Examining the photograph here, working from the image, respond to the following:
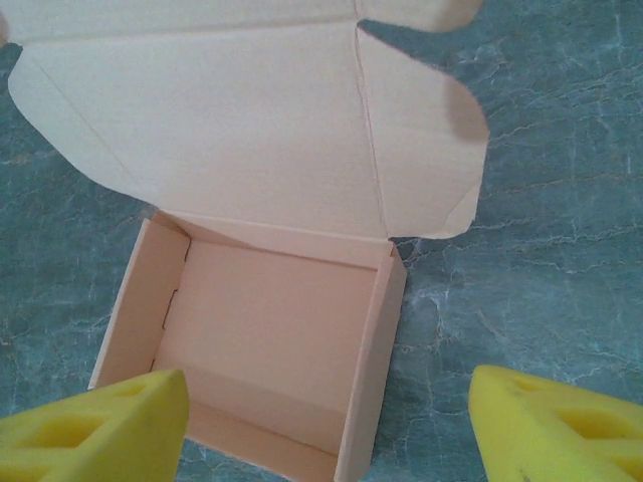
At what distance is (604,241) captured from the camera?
19.3 cm

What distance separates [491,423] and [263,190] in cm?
13.0

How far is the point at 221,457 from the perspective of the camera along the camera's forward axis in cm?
22.0

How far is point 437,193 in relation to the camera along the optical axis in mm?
144

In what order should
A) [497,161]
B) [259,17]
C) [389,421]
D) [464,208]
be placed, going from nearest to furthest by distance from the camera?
1. [259,17]
2. [464,208]
3. [389,421]
4. [497,161]

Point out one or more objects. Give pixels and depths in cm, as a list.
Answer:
- tray [271, 331]: 23.0 cm
- lid panel [222, 121]: 14.8 cm

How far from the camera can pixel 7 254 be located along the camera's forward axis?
0.321m

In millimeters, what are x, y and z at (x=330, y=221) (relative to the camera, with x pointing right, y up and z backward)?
(2, 8, -186)

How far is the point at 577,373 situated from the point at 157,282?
0.232 meters

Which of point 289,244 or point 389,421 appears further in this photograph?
point 289,244

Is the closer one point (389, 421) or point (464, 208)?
point (464, 208)

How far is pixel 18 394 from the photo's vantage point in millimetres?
276

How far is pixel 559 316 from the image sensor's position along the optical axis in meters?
0.189

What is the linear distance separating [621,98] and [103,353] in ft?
1.030

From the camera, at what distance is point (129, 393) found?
78 millimetres

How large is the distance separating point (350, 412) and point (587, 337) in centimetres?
11.8

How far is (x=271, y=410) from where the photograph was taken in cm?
21.8

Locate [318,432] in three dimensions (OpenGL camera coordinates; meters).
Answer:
(-0.003, -0.103, -0.206)
